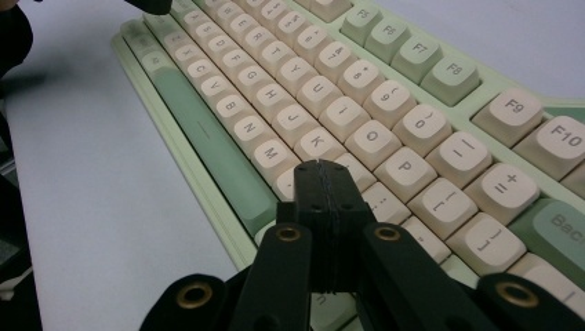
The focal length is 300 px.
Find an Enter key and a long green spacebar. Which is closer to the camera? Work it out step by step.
Enter key: at (549, 226), depth ≈ 9.6 cm
Long green spacebar: at (242, 185), depth ≈ 13.2 cm
Compare the depths: 9.6 < 13.2
Closer to the camera: Enter key
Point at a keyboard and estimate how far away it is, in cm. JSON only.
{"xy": [280, 83], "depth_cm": 16.0}
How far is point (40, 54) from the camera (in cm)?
26.3
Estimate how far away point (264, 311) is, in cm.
4.9
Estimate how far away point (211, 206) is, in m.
0.136
